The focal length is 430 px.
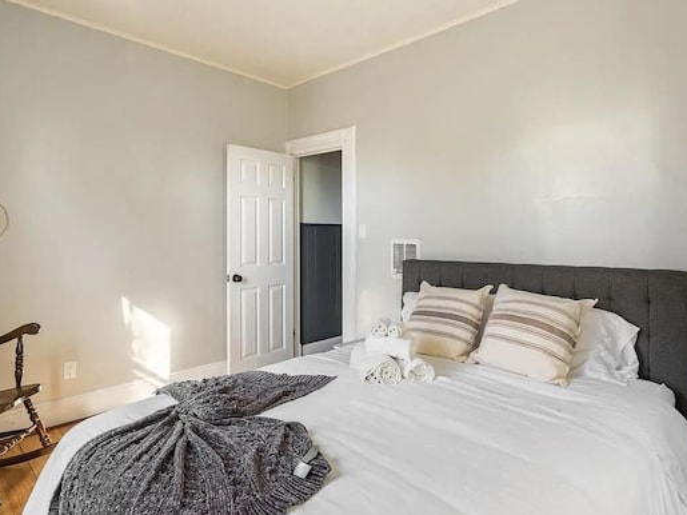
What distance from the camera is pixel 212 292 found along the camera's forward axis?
3649mm

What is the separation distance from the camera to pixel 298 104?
398 centimetres

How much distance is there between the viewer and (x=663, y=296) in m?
1.90

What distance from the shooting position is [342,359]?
2234mm

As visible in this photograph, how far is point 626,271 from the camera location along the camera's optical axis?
2037mm

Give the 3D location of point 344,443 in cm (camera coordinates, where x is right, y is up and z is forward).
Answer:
(1, -56, 128)

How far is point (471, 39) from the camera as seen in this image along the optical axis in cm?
272

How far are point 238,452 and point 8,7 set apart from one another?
3.06 metres

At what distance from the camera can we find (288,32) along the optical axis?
2945 millimetres

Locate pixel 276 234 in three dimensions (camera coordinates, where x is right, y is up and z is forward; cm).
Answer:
(-60, 21, 391)

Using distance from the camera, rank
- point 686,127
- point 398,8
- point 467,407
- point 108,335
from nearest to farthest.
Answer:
1. point 467,407
2. point 686,127
3. point 398,8
4. point 108,335

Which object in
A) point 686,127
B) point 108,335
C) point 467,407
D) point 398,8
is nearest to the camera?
point 467,407

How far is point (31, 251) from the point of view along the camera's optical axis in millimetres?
2769

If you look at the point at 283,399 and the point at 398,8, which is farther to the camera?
the point at 398,8

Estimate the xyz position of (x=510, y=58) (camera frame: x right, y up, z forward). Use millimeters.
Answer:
(1008, 1203, 2536)

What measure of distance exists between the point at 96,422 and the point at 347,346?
1.42 m

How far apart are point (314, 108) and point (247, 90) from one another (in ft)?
1.98

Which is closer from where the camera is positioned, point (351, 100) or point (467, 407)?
point (467, 407)

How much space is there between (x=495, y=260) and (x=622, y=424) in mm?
1340

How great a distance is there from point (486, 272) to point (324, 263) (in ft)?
7.31

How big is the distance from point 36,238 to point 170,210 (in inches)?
34.5

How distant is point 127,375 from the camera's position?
3203 millimetres

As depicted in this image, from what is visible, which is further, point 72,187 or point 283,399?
point 72,187
